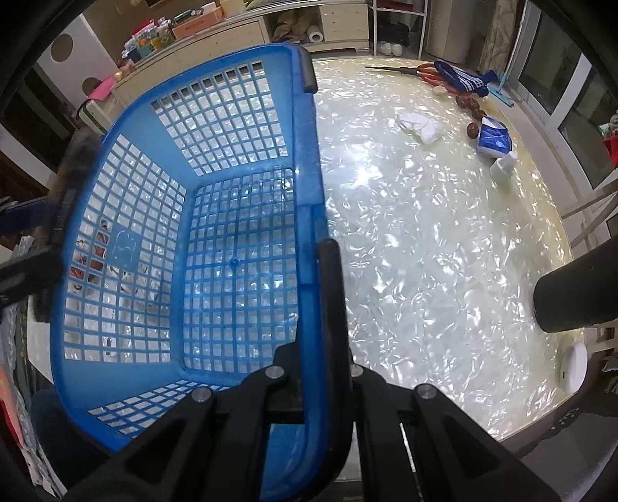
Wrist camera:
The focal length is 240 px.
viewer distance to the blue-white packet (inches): 7.9
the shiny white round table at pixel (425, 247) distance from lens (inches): 8.0
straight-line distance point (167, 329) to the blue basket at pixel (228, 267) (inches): 3.5
